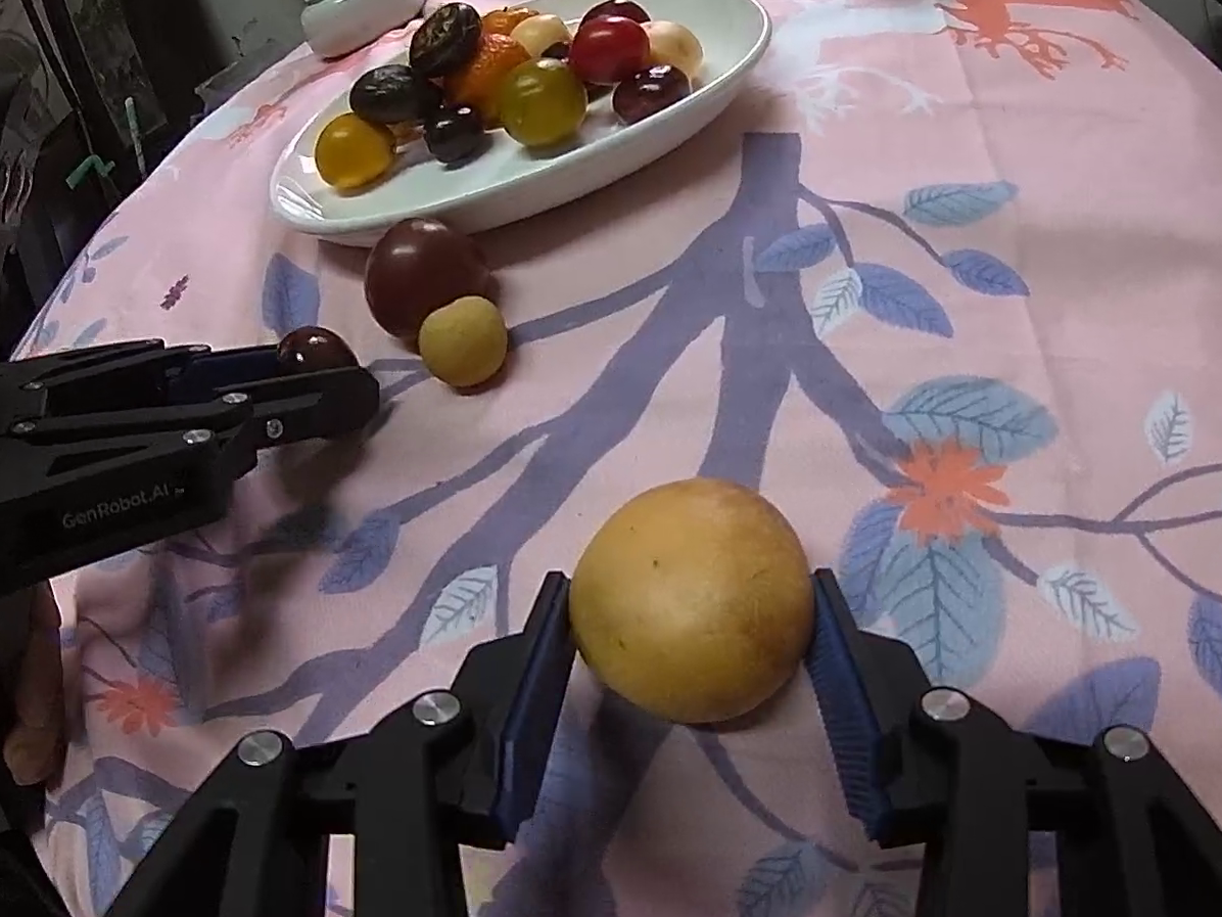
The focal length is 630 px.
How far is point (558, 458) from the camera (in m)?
0.16
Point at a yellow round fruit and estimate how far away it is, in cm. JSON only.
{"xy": [353, 150], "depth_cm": 24.2}
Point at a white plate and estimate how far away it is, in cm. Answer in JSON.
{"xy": [511, 183], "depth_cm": 18.3}
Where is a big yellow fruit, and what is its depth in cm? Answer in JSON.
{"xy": [693, 602], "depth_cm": 9.8}
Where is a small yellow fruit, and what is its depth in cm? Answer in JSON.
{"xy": [460, 339], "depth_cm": 16.7}
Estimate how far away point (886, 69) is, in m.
0.26
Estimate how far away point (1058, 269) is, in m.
0.17
